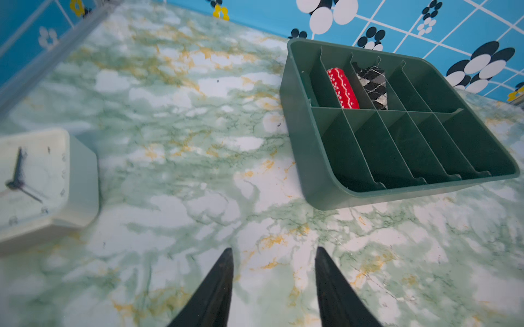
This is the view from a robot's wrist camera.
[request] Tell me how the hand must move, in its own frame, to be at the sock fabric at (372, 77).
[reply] right by 6.8 inches; up by 2.1 inches; forward by 10.6 inches
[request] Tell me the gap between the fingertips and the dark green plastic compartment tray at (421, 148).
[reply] approx. 10.9 inches
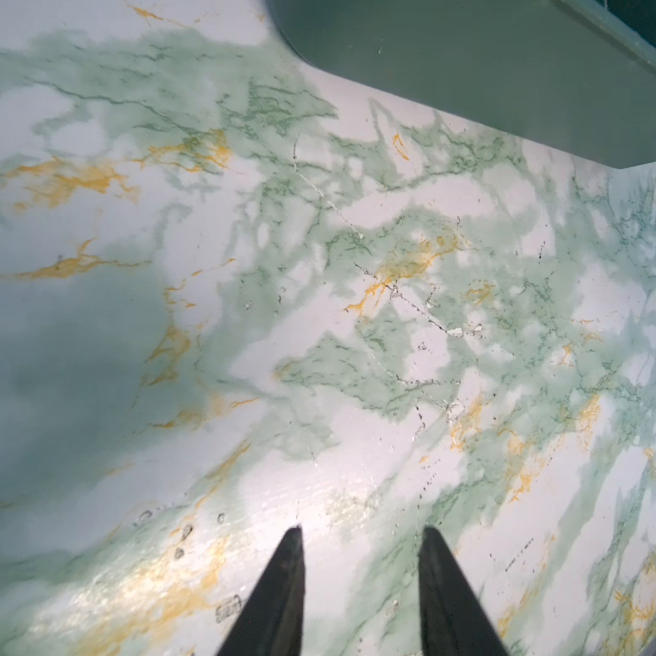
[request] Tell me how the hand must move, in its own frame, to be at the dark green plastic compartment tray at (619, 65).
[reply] right by 3.9 inches; up by 3.7 inches; forward by 4.4 inches
